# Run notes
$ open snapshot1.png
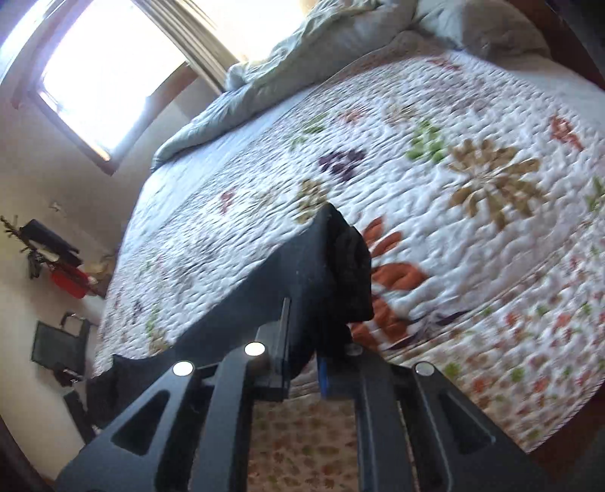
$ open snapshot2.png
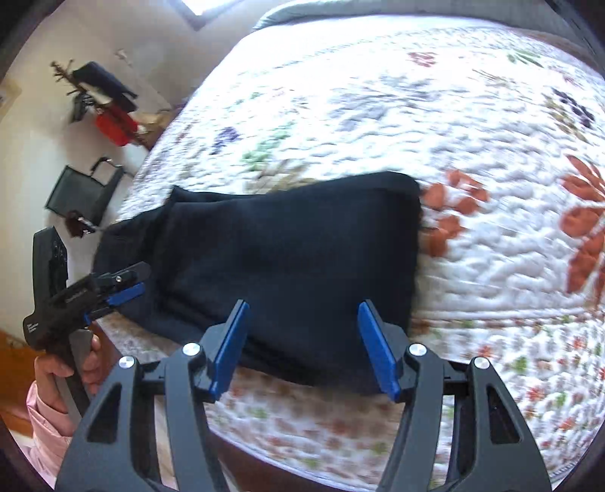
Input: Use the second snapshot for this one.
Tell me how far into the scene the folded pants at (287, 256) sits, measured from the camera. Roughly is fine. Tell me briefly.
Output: Estimated at 180 mm.
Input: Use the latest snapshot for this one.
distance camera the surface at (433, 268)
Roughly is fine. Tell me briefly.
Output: Somewhere near 157 mm.
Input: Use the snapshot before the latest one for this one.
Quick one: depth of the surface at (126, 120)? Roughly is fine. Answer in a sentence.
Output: I'd say 1449 mm.
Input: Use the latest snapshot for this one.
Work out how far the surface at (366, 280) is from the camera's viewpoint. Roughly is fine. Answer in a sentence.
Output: I'd estimate 149 mm.
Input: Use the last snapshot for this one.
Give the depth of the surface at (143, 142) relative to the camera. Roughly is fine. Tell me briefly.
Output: 1663 mm or so.
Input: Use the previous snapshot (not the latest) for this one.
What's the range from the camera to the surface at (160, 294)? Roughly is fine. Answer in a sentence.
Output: I'd say 457 mm.
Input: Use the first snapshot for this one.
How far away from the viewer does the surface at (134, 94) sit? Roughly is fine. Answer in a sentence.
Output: Its depth is about 1335 mm.
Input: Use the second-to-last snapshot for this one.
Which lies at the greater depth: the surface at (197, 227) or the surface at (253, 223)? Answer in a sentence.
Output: The surface at (197, 227) is further away.
